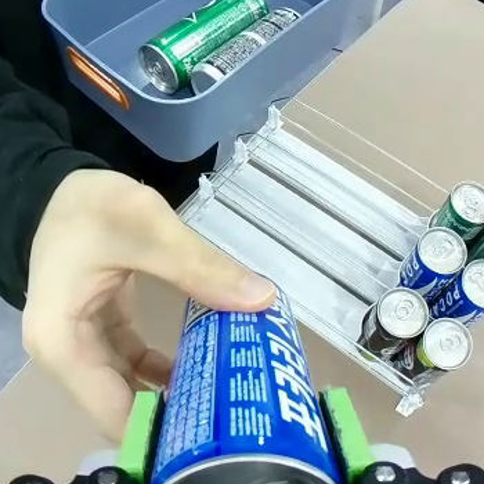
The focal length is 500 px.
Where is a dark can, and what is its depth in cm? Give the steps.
Position in the image: (396, 318)
Edge pixels: (374, 304), (409, 339)
Size in pixels = √((409 - 374)² + (339 - 304)²) = 49 px
Real size ≈ 4.9 cm
Depth = focal length × real size / size in pixels = 500 × 4.9 / 49 = 50.0 cm
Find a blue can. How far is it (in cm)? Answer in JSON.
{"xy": [439, 256], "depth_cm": 46.8}
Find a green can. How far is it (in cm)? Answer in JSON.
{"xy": [168, 56], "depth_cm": 39.7}
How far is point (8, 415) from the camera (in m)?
0.549
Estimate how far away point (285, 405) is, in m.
0.119
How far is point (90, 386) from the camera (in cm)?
20.5
